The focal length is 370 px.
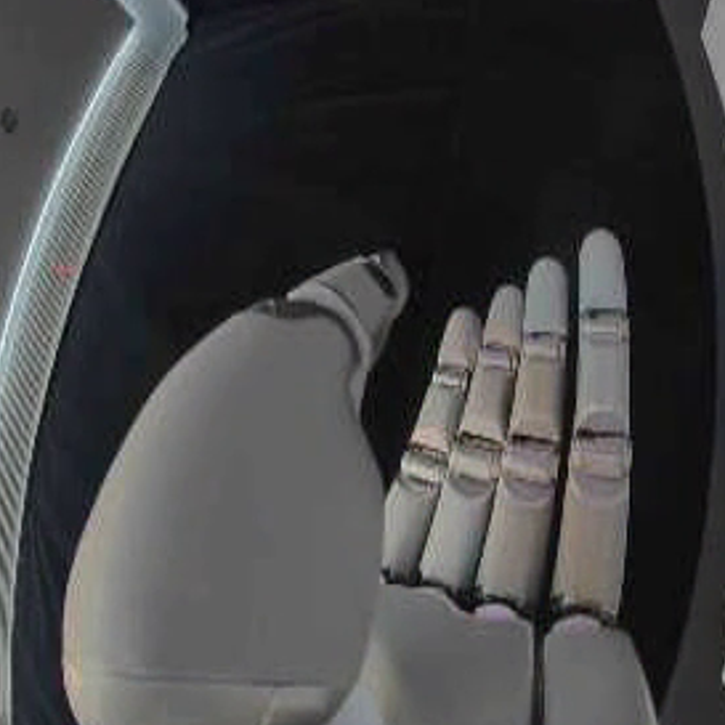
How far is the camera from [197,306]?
705 millimetres

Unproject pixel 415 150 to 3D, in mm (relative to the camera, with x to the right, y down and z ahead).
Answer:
(101, -316, 630)

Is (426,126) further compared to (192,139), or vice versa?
(192,139)

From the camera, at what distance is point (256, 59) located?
0.923 metres

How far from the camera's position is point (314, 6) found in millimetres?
908

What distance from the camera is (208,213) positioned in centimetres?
77.7

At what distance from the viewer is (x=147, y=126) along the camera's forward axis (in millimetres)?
1074

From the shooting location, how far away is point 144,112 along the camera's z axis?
1.084 meters

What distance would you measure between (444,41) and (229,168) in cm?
55.7

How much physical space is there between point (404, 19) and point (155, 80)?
995 mm

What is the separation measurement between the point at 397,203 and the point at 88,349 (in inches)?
32.83

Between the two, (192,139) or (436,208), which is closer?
(436,208)

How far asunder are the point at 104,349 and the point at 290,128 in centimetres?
63.3

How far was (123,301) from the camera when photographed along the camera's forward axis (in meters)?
0.801

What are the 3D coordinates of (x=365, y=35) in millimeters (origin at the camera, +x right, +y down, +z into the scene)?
(14, -662, 780)

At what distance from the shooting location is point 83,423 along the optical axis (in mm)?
729

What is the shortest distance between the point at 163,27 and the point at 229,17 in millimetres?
299

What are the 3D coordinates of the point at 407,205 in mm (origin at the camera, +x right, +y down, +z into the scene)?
(79, -217, 605)

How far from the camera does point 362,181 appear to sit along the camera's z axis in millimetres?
652

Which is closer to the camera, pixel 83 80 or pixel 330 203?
pixel 330 203

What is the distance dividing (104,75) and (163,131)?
35.0 centimetres
